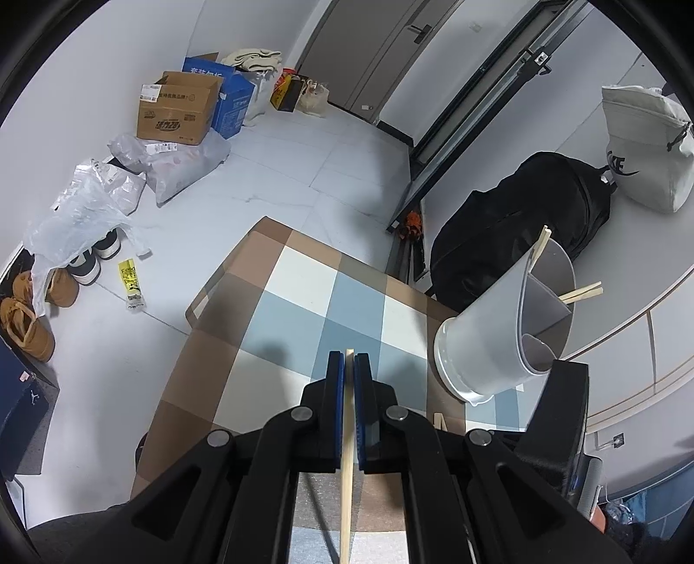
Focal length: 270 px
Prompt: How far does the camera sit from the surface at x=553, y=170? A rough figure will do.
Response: 360 mm.

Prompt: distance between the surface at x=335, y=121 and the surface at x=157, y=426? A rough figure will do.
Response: 2048 mm.

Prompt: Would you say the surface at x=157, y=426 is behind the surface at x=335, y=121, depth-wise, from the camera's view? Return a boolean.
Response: False

